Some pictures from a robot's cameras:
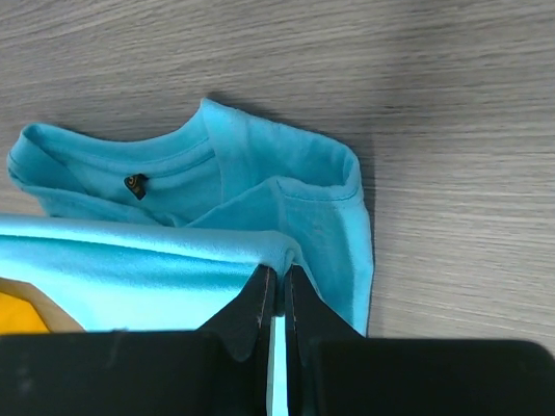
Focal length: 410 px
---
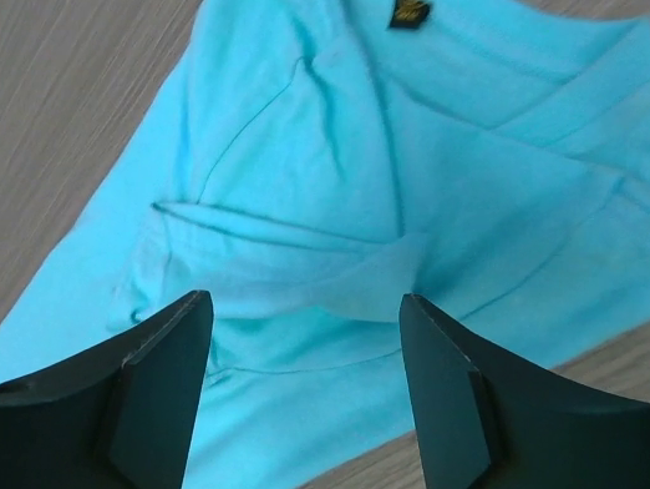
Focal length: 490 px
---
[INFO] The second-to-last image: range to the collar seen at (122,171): 25.5 cm
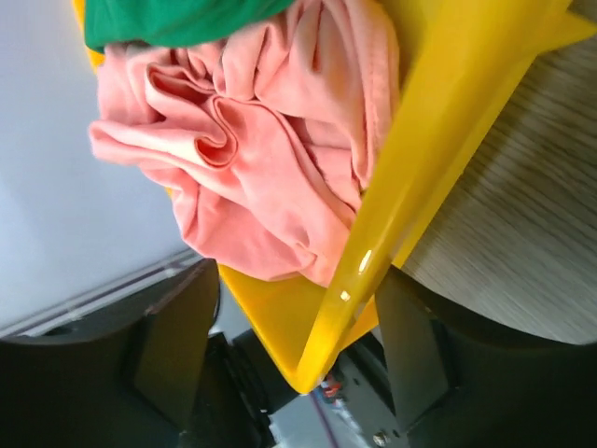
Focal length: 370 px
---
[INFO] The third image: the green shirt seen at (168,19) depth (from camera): 13.6 cm
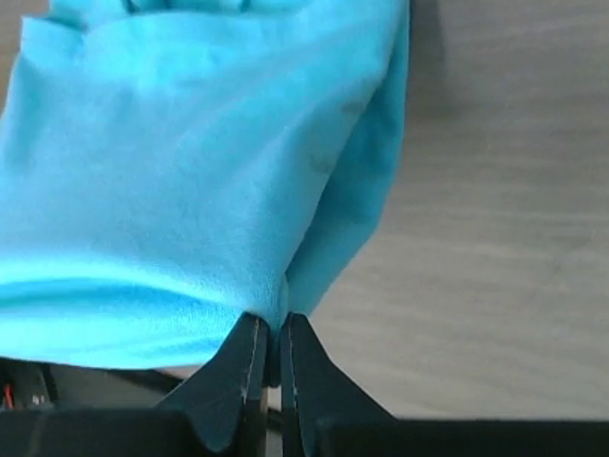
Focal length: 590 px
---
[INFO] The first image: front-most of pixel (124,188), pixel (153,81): pixel (153,81)
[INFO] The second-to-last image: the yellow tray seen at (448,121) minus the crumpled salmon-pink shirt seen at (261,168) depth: -11.9 cm
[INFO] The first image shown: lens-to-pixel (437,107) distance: 15.6 cm
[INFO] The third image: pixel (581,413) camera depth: 4.6 cm
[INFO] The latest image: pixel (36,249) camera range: 20.2 cm
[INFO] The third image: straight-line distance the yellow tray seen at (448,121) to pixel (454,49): 1.4 cm
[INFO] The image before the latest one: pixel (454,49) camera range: 6.7 cm
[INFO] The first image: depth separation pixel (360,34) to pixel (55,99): 10.7 cm
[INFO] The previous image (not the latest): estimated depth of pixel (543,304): 12.4 cm
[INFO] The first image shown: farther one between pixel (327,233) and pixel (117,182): pixel (117,182)
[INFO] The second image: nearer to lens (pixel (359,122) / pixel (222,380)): pixel (359,122)
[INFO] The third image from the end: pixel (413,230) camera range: 20.7 cm
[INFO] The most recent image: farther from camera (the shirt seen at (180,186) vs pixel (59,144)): pixel (59,144)
